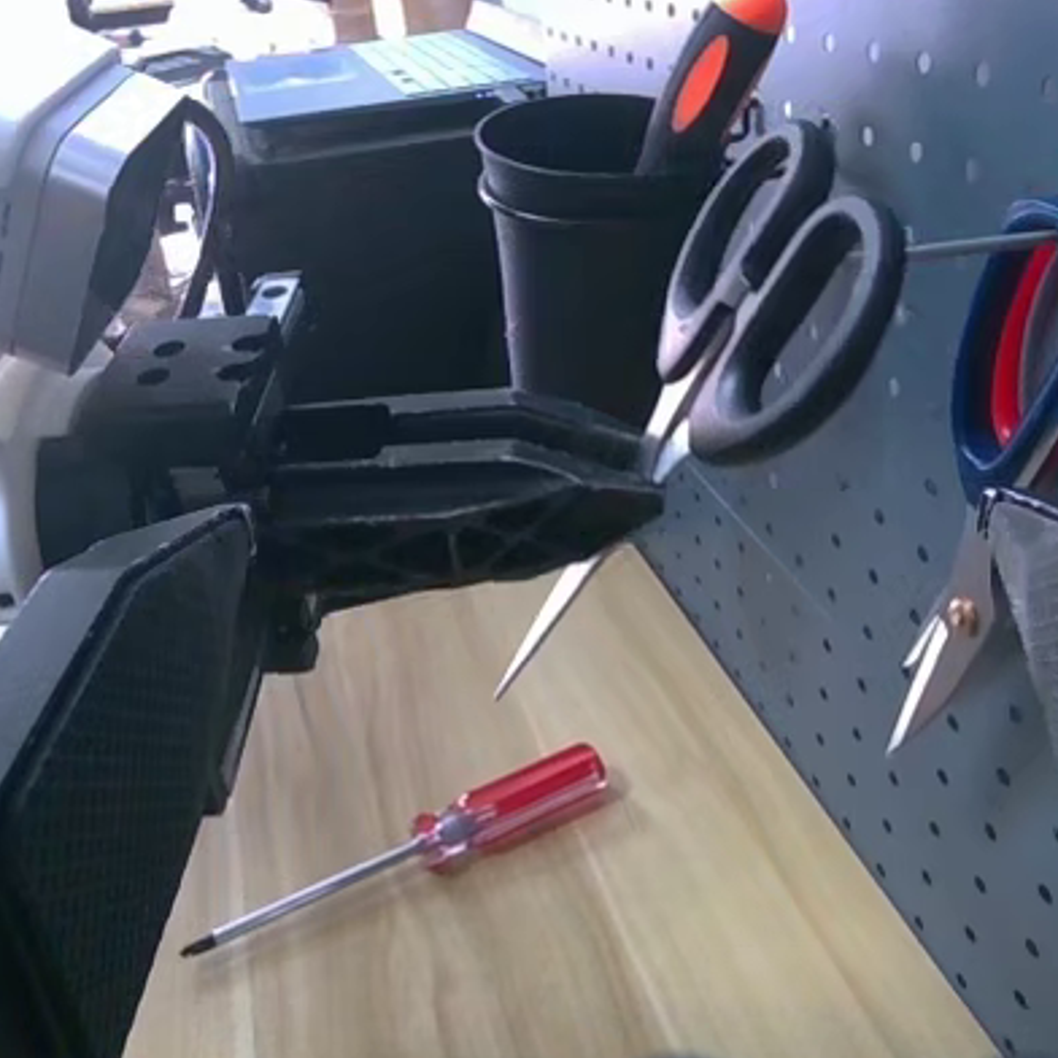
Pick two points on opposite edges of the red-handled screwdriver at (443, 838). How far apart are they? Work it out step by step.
Actual size ≈ 17.9 cm
Edges: (185, 954), (604, 767)
Apparent size = √((604 - 185)² + (954 - 767)²) = 459 px
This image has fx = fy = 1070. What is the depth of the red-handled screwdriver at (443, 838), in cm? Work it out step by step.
Distance from the camera = focal length · actual size / apparent size = 1070 · 17.9 / 459 = 41.7 cm
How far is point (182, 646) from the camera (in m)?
0.086
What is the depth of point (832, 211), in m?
0.180
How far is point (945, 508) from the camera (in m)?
0.312
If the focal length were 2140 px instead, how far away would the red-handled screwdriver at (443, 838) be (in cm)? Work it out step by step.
Distance from the camera = focal length · actual size / apparent size = 2140 · 17.9 / 459 = 83.5 cm
